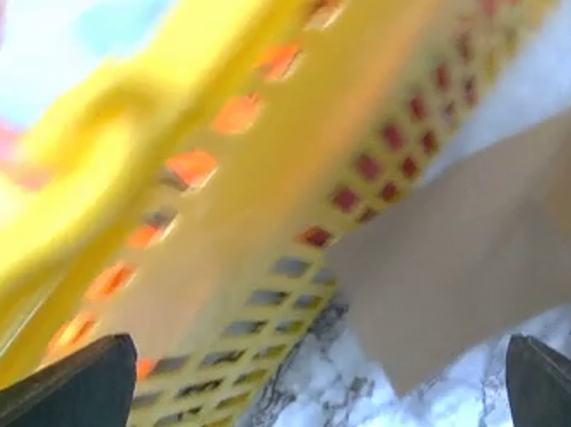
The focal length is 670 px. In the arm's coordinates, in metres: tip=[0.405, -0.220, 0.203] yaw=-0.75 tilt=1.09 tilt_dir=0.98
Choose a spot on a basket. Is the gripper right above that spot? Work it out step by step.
Basket: pixel (339, 33)
Spot straight below the gripper: (428, 373)
Gap right in the image: about 0.005 m, ignoring height (the point only appears left of the landing spot because of the viewpoint)
Gap up in the image: about 0.078 m
Image right, in the arm's axes = (cos(yaw), sin(yaw)) = (cos(-0.75), sin(-0.75)) = (0.732, -0.682)
Image up, in the arm's axes = (-sin(yaw), cos(yaw)) = (0.682, 0.732)
Move = gap right * image right + gap up * image up = 0.005 * (0.732, -0.682) + 0.078 * (0.682, 0.732) = (0.057, 0.054) m
Target = tip + move = (0.405, -0.220) + (0.057, 0.054) = (0.462, -0.166) m
Length of the move = sqrt(0.057^2 + 0.054^2) = 0.079 m
Lined up (within 0.02 m)? 0.079 >= 0.02, so no
